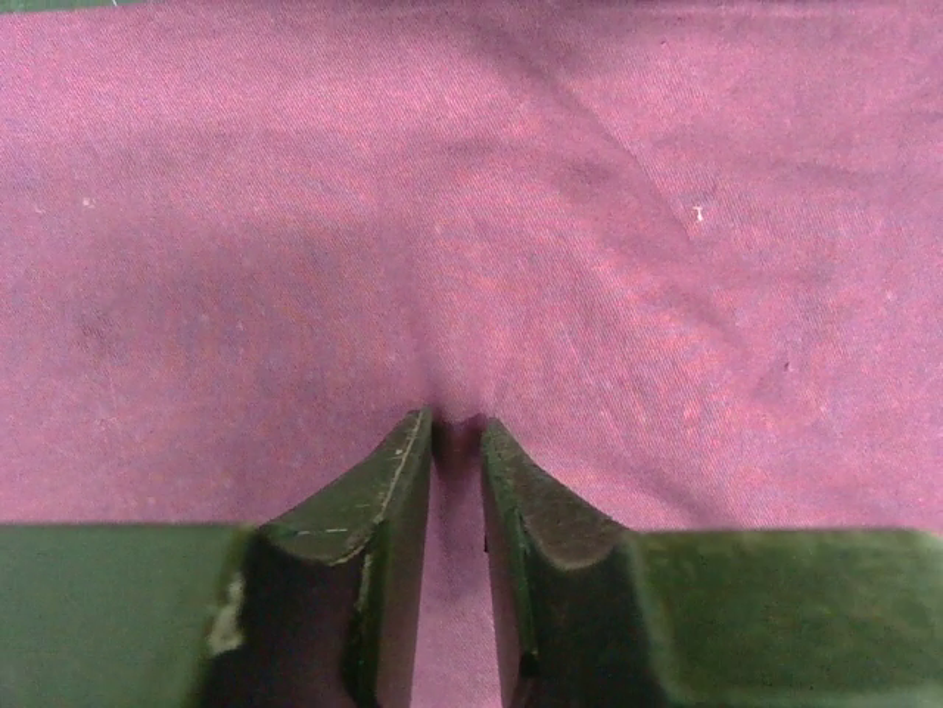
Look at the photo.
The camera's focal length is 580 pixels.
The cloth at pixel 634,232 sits 7 cm from the gripper's fingertips.
